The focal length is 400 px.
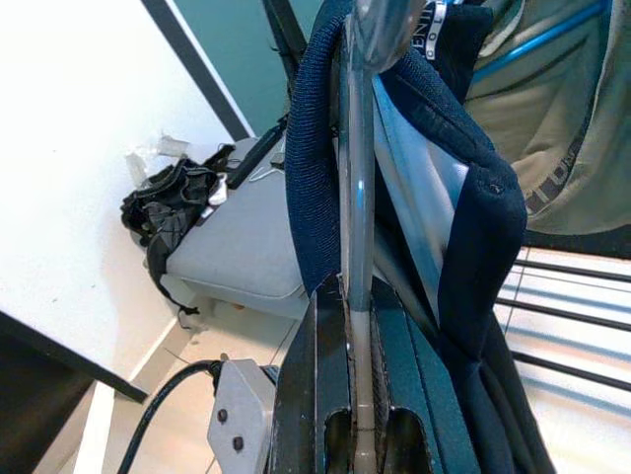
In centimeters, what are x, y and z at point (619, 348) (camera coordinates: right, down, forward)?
(61.9, 23.2, 80.4)

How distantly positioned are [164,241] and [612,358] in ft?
3.536

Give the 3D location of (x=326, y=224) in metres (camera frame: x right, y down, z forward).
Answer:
(0.004, -0.003, 0.117)

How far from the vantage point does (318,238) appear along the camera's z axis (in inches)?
4.69

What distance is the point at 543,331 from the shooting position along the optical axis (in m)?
0.887

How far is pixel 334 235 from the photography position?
0.117m

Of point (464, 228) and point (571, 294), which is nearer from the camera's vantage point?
point (464, 228)

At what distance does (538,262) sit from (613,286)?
0.160 meters

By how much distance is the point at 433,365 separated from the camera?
73mm

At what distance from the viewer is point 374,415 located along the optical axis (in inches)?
2.81

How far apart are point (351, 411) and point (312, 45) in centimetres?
8.8

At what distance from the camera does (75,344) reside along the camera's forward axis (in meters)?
1.153

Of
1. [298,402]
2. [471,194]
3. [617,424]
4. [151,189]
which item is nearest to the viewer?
[298,402]

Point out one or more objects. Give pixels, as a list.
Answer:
- grey metal hanger (357, 148)

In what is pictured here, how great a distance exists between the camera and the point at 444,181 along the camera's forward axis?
114mm

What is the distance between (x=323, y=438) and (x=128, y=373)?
56.86 inches

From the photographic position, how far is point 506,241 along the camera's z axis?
109 millimetres

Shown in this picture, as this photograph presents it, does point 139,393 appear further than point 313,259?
Yes
